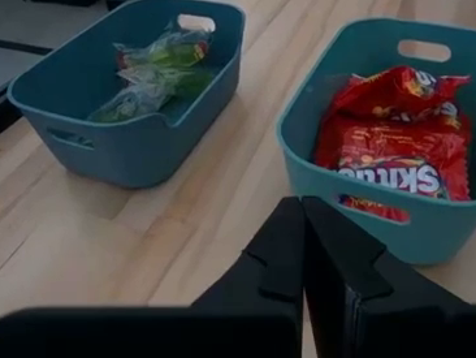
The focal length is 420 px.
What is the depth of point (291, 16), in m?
0.430
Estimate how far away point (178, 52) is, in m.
0.305
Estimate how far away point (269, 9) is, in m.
0.445
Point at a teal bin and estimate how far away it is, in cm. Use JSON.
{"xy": [128, 152], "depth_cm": 22.8}
